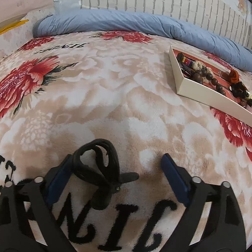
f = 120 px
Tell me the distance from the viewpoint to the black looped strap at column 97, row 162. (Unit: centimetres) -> Estimated at 10.8 centimetres.
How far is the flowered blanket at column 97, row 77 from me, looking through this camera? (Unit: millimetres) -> It's 196 millimetres away.
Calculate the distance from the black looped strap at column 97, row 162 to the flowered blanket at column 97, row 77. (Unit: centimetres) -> I get 15.1 centimetres.
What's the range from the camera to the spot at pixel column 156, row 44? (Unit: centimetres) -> 39.7 centimetres.
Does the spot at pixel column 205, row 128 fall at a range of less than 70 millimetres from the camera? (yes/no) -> No
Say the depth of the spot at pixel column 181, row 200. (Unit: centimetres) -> Looks like 6.5 centimetres.
